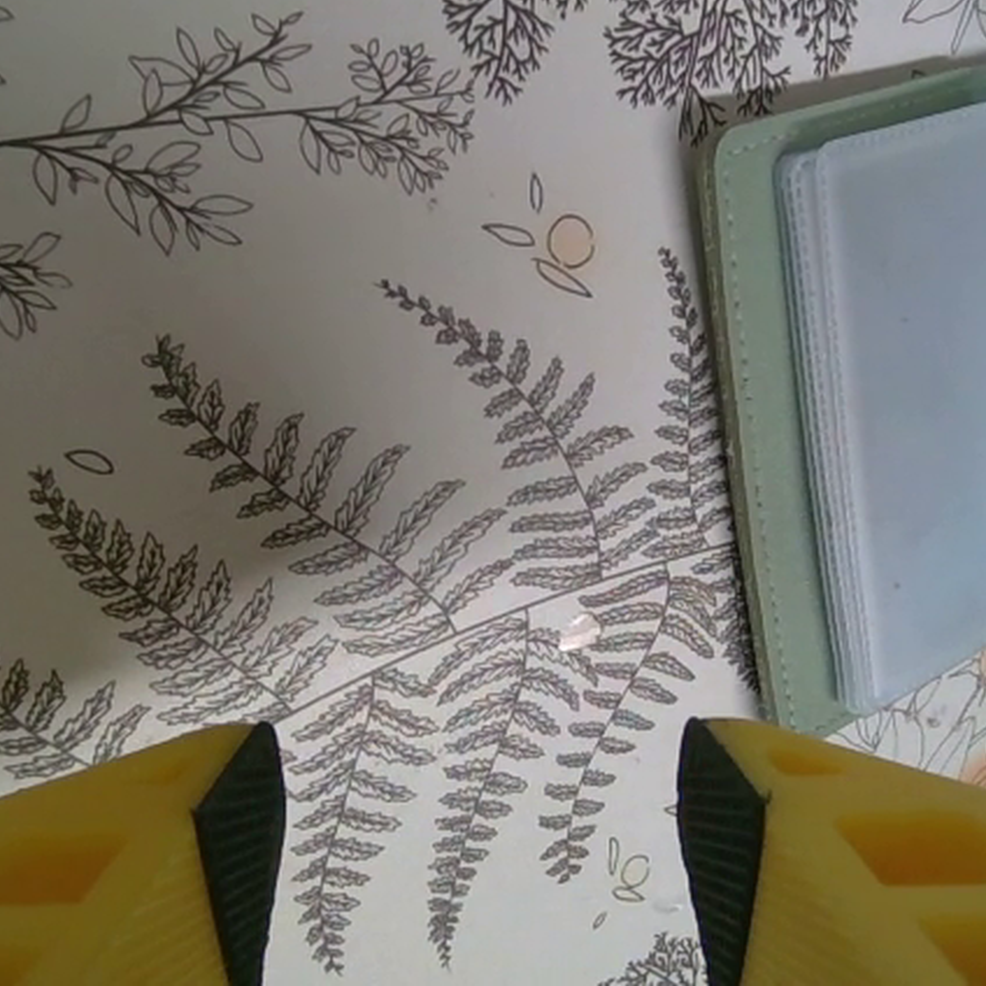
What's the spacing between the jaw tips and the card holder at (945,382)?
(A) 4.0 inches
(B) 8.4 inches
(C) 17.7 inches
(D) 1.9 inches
A
